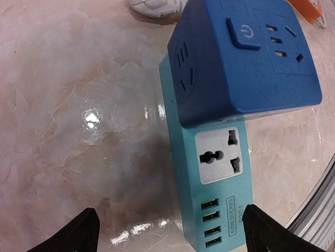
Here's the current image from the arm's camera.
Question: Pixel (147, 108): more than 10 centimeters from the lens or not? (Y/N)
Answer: Y.

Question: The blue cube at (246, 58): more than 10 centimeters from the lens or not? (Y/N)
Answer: N.

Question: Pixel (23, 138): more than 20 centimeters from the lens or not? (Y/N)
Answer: N.

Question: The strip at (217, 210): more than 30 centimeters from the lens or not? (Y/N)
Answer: N.

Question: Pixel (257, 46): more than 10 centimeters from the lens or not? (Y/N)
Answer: N.

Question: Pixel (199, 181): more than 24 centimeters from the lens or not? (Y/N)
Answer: N.

